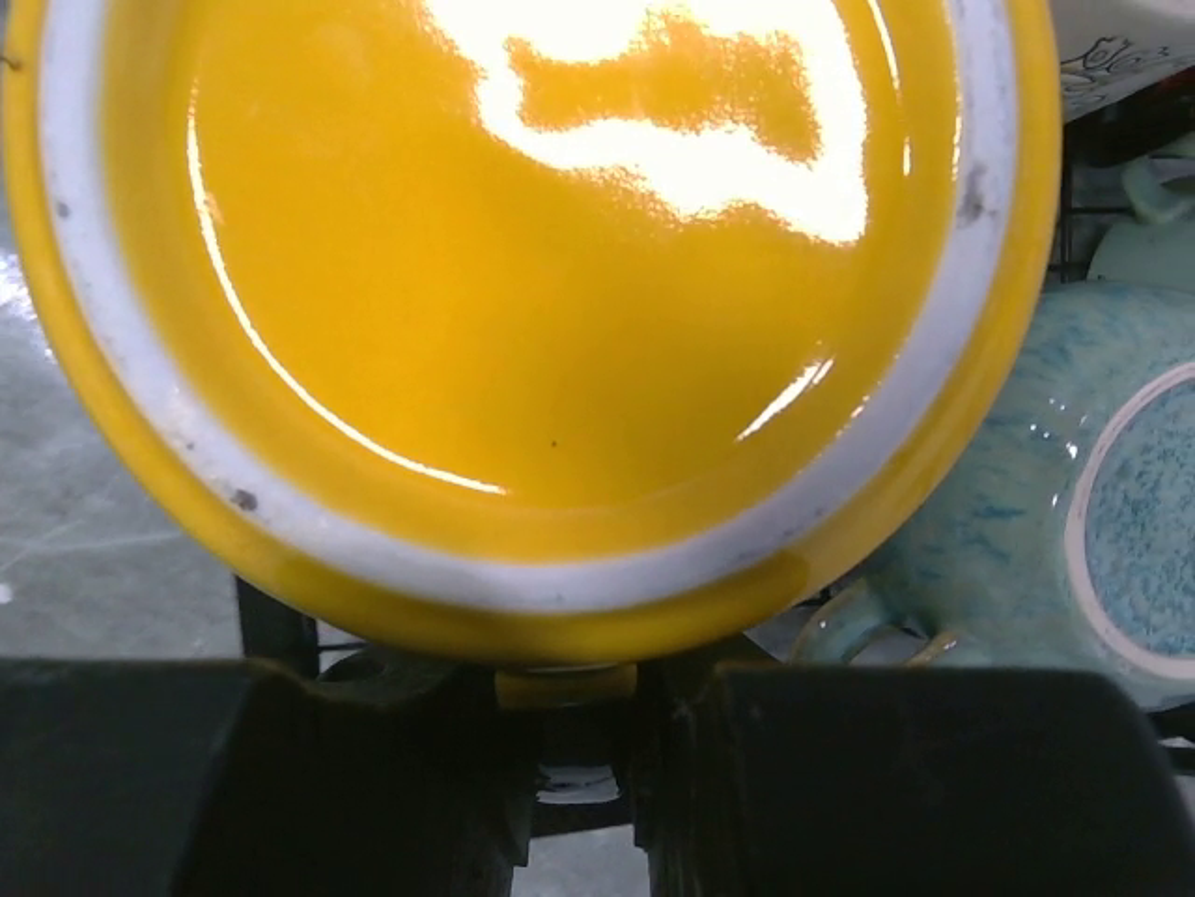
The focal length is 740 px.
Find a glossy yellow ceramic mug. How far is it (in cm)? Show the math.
Location: (542, 281)
Edge pixels: (47, 331), (1024, 331)
Size in the image = 1024 - 47 = 977 px
Physical size ≈ 10.7 cm
Distance from the camera = focal length * physical size / size in the image = 740 * 10.7 / 977 = 8.1 cm
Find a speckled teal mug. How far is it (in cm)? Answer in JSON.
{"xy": [1046, 486], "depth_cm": 15.1}
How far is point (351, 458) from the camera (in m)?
0.084
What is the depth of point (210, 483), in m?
0.078
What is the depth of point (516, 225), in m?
0.085
